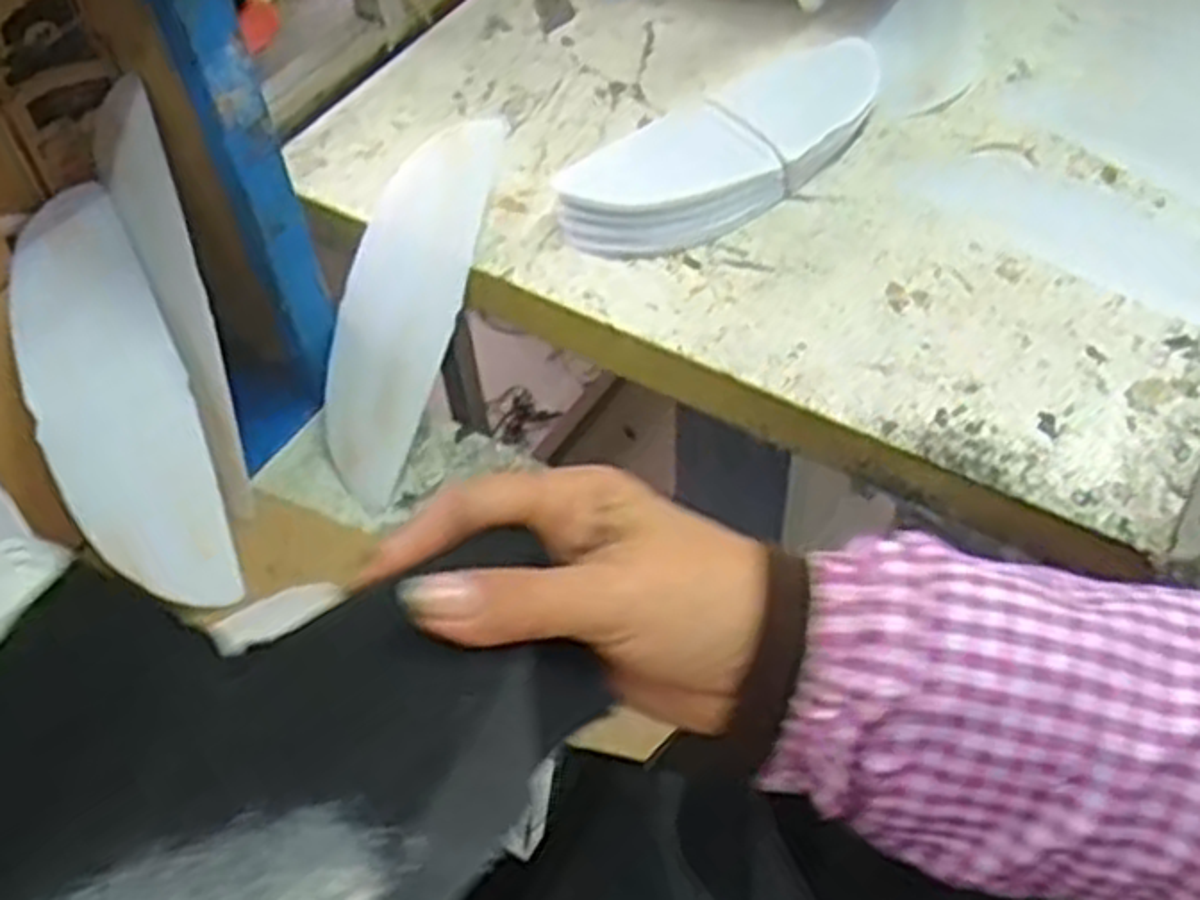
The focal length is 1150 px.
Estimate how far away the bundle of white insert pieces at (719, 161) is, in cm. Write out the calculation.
Opposite edges: (563, 235), (881, 77)
Actual size ~ 20.4 cm
Apparent size = sqrt((881 - 563)**2 + (235 - 77)**2) = 355 px
Depth = focal length * actual size / apparent size = 1150 * 20.4 / 355 = 66.1 cm
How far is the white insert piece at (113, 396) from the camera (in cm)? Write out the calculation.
Opposite edges: (70, 189), (196, 608)
Actual size ~ 21.5 cm
Apparent size = sqrt((196 - 70)**2 + (608 - 189)**2) = 438 px
Depth = focal length * actual size / apparent size = 1150 * 21.5 / 438 = 56.4 cm
